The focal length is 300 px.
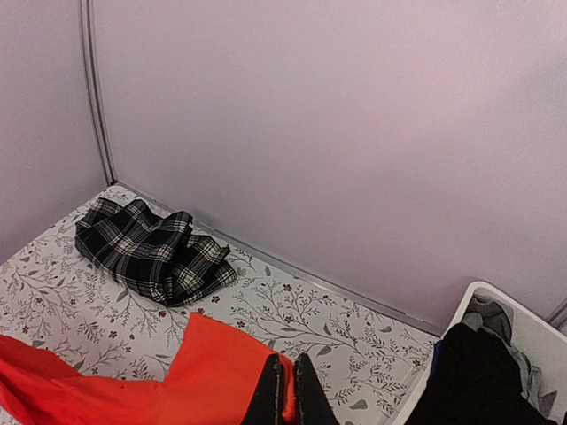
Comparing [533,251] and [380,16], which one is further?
[533,251]

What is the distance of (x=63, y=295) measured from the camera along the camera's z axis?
49.8 cm

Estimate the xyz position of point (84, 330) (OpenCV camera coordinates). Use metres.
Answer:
(-0.377, 0.226, 0.451)

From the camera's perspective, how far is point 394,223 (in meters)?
0.484

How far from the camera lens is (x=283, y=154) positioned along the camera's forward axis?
1.698 feet

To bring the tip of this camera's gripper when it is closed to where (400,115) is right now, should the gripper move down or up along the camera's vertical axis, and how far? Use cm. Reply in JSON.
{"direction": "up", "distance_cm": 18.7}

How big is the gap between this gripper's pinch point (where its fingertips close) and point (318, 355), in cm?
44.6

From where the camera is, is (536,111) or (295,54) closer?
(536,111)

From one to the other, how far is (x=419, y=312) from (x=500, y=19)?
1.774 feet

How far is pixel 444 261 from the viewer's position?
0.474 m

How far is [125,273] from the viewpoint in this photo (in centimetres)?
52.3

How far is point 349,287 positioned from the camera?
61.0cm

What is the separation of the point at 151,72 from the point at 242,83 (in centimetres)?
23.5

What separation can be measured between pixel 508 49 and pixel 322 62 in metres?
0.262

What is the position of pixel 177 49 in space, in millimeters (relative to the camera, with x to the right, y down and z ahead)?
(-205, -309, 496)

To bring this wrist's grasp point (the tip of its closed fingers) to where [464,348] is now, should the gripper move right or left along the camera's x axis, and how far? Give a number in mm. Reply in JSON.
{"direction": "right", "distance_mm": 235}

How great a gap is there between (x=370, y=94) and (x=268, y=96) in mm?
168

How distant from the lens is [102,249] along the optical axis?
0.551 m

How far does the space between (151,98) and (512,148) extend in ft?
2.250

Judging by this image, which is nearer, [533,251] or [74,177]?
[533,251]

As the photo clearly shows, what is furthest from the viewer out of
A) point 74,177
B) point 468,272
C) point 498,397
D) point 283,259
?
point 74,177

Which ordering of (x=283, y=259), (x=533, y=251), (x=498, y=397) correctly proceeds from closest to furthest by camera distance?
(x=498, y=397)
(x=533, y=251)
(x=283, y=259)

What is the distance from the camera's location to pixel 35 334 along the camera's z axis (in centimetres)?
41.5

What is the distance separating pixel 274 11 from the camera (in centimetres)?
38.6

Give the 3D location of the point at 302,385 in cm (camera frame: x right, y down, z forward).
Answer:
(0.5, 4.7, 7.2)

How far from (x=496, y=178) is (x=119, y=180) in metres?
0.947

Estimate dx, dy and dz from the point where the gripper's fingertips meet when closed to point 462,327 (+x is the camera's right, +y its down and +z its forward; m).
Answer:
(0.246, 0.110, 0.256)
